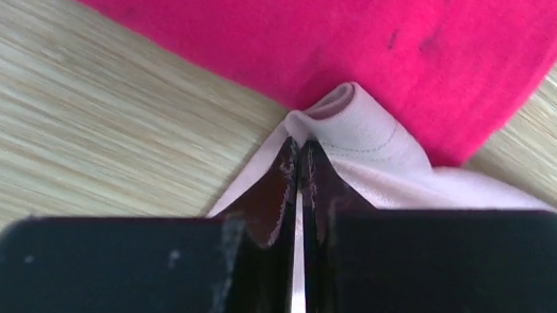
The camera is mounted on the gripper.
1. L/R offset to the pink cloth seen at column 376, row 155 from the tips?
right 2.6 centimeters
